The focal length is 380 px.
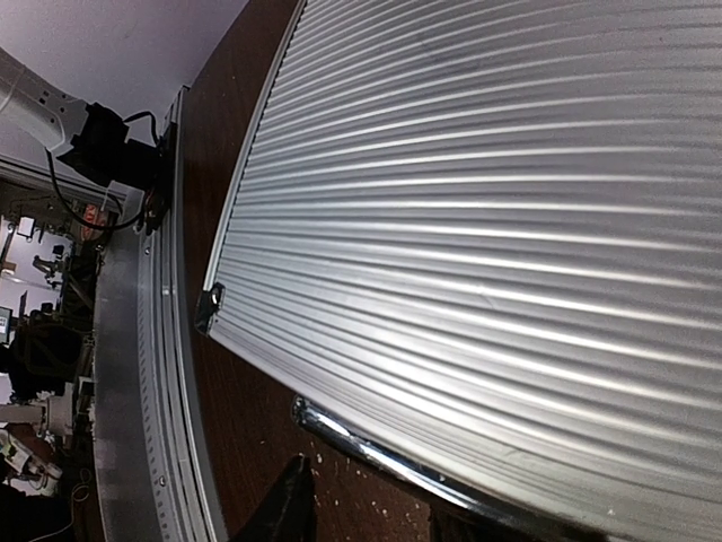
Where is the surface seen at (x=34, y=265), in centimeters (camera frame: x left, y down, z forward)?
(318.0, -2.7, 270.2)

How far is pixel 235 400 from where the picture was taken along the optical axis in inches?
8.65

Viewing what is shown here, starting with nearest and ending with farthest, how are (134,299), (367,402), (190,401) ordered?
(367,402) → (190,401) → (134,299)

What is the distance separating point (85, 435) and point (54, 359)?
181.4cm

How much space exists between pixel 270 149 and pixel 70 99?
0.411 meters

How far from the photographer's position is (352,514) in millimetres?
140

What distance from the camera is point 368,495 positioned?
0.137 metres

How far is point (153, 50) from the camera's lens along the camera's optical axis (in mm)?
507

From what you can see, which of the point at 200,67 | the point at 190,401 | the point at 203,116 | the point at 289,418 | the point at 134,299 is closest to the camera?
the point at 289,418

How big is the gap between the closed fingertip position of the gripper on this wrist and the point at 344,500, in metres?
0.070

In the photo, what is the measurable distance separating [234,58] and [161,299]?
0.295 metres

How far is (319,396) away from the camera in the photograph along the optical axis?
81mm

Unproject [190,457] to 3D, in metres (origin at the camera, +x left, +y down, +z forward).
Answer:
(0.138, 0.147, 0.252)

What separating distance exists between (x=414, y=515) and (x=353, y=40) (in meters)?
0.168

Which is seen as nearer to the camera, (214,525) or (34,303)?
(214,525)

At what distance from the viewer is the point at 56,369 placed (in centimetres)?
183.1

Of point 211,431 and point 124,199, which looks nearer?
point 211,431

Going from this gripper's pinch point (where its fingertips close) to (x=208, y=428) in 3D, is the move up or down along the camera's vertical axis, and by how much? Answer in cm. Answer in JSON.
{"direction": "down", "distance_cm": 5.9}

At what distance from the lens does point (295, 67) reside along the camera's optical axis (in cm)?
13.3

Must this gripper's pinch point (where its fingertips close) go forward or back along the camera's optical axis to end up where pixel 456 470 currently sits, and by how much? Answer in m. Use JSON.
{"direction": "back", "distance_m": 0.034}

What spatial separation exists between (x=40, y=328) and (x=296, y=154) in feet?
10.033

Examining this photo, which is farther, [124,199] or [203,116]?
[124,199]

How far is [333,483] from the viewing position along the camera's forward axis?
0.150 m

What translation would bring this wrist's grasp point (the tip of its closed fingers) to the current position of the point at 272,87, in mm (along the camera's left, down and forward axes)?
(40, -128, 49)

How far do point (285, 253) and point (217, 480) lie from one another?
20.5cm

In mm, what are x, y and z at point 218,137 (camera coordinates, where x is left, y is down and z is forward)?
(148, -131, 348)

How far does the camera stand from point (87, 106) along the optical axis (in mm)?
352
